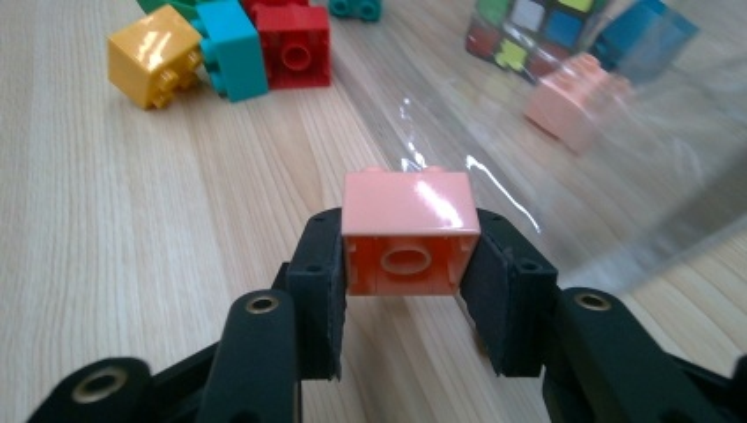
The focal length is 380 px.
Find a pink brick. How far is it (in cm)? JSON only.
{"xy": [409, 233], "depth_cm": 8.3}
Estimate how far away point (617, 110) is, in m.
0.198
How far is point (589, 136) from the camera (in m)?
0.186
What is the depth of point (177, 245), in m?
0.139
